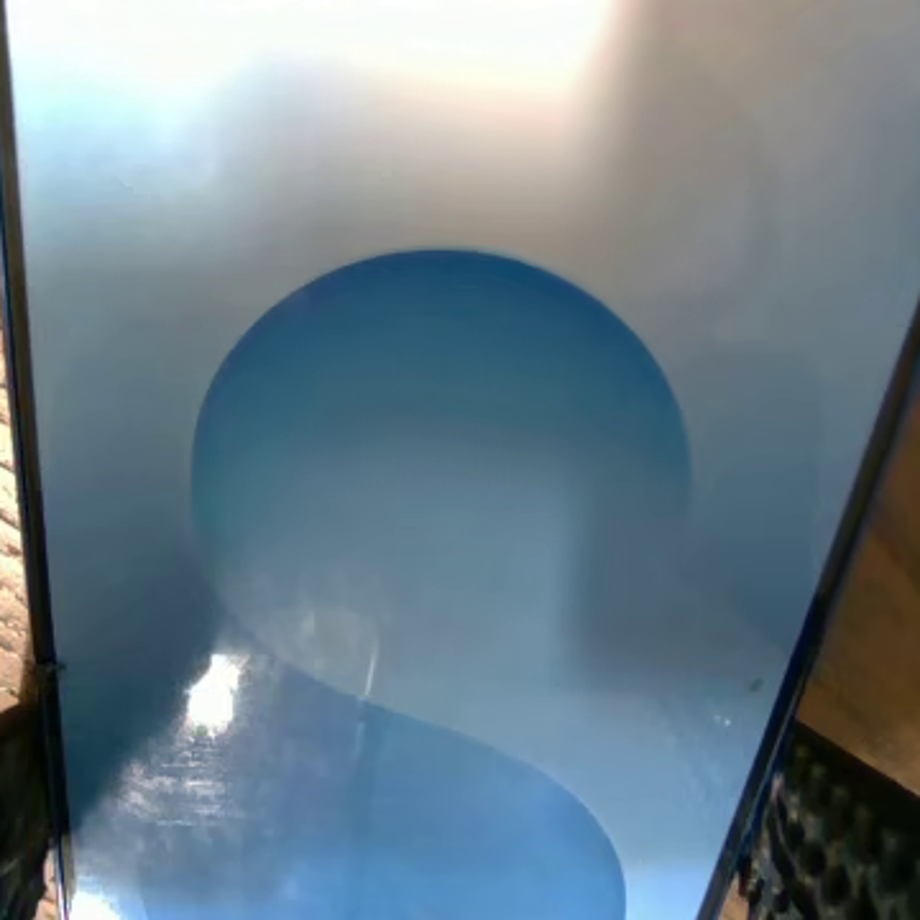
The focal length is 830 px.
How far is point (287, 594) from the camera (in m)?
0.08
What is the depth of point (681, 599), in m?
0.08
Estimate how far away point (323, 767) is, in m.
0.09
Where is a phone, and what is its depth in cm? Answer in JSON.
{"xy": [479, 269], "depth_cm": 7.2}
